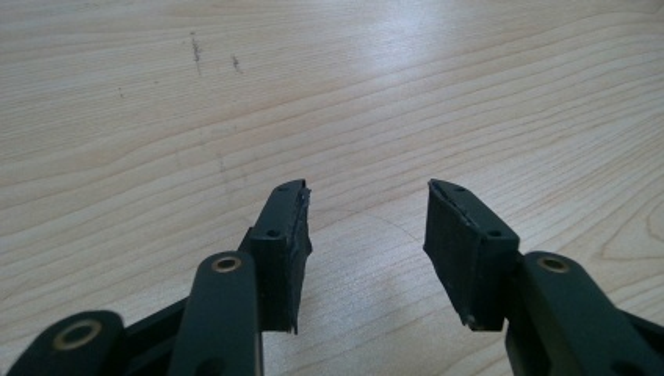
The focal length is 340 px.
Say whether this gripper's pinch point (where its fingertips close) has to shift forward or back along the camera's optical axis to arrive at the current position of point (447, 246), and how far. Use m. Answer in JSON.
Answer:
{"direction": "back", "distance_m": 0.023}

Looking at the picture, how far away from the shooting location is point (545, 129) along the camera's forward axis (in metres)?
0.177

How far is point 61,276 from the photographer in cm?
13.2

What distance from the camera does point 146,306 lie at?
12.7cm

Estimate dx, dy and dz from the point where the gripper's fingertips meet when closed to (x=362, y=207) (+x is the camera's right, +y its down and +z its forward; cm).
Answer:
(0.4, 0.1, 3.7)

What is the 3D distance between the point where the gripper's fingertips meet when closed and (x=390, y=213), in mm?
39

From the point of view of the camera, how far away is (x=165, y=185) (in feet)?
0.505

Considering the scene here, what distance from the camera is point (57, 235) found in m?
0.140

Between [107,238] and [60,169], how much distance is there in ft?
0.156

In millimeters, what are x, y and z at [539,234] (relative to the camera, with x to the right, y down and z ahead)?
(89, 20, 146)

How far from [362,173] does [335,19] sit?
0.401 feet

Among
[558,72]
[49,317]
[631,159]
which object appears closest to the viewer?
[49,317]

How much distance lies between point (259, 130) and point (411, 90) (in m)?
0.087

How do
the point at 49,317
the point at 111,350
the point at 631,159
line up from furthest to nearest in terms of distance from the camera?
the point at 631,159 → the point at 49,317 → the point at 111,350

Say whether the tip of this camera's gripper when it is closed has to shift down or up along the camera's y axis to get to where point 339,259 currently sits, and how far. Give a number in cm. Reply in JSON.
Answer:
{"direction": "down", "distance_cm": 2.1}

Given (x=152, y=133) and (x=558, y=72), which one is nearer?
(x=152, y=133)

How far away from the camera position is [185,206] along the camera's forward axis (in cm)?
14.9

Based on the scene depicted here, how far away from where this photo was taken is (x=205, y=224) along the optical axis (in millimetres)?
144

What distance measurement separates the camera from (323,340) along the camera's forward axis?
122 millimetres

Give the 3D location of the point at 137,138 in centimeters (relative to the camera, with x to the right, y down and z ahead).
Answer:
(-9.7, -2.5, 16.7)

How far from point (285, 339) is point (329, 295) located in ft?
0.073

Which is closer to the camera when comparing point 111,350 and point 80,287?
point 111,350

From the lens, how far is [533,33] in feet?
0.724

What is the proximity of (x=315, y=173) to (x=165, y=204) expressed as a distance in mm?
68

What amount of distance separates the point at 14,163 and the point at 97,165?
3.8cm

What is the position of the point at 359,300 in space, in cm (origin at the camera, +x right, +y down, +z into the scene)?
(1.0, 4.3, 13.0)

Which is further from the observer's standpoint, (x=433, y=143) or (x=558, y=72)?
(x=558, y=72)
